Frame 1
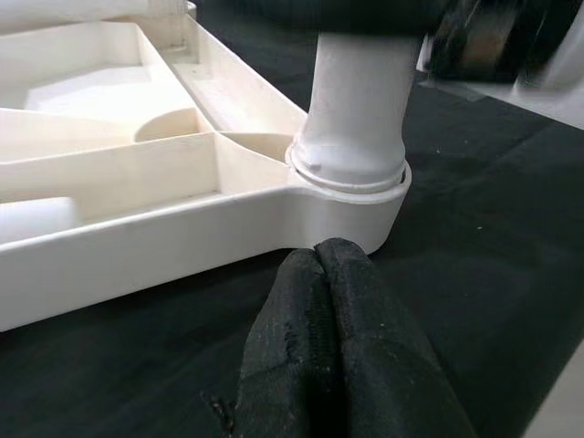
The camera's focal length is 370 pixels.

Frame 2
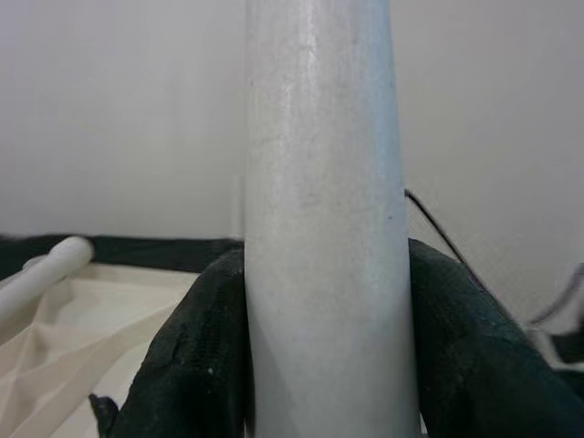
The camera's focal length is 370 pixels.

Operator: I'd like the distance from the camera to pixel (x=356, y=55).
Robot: 7.4 centimetres
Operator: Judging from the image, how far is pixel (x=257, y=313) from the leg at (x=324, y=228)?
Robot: 2.2 centimetres
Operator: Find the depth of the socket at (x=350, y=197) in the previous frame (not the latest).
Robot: 15.8 centimetres
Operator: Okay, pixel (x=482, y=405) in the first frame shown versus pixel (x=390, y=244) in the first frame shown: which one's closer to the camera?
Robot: pixel (x=482, y=405) in the first frame shown
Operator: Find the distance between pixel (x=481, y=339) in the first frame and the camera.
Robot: 15.8 centimetres
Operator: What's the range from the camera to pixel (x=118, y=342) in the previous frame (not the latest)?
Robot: 14.2 centimetres
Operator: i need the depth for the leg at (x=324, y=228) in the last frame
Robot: 7.0 centimetres
